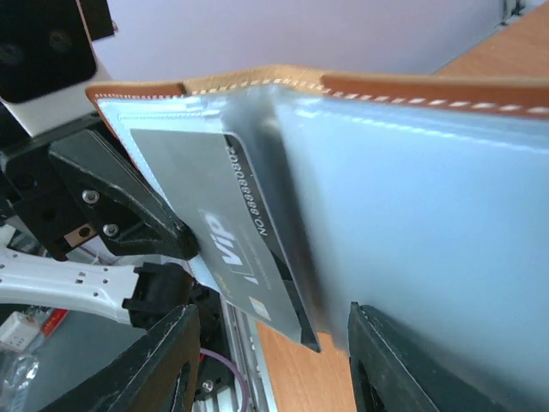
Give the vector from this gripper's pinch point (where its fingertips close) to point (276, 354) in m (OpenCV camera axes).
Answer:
(0.005, 0.165, 0.350)

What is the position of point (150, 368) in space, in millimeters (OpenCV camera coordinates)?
(-23, 32, 64)

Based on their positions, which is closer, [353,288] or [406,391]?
[406,391]

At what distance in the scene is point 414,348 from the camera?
68 millimetres

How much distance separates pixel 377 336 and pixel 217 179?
0.182ft

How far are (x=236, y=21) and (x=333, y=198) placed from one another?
0.568 meters

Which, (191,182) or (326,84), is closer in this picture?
(326,84)

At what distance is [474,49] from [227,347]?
2.174 ft

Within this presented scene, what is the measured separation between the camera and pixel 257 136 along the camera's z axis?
0.077m

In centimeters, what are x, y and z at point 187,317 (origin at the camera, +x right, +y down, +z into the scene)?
(-2.2, 3.0, 8.8)

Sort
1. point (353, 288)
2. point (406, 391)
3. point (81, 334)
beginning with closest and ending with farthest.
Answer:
point (406, 391) < point (353, 288) < point (81, 334)

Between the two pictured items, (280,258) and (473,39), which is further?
(473,39)

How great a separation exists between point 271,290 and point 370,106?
2.98 inches

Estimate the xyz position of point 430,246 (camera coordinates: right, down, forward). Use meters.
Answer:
(0.031, 0.008, 0.065)

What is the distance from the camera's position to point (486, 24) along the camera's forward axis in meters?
0.666

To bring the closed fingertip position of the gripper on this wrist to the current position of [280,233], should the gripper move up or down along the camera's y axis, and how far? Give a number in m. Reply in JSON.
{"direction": "up", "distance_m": 0.025}

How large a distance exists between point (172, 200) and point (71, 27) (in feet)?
0.291

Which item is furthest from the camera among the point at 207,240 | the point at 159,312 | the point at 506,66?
the point at 506,66

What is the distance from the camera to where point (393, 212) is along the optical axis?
67mm

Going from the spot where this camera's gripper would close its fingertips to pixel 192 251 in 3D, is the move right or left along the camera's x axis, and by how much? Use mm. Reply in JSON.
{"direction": "left", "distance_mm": 31}

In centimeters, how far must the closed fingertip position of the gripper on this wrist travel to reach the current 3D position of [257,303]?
3.5

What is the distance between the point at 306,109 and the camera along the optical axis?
6.7cm

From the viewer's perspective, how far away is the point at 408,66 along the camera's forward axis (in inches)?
26.83

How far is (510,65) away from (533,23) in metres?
0.108

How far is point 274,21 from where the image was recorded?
567 millimetres

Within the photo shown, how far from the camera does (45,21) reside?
13.2cm

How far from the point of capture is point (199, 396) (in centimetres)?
44.9
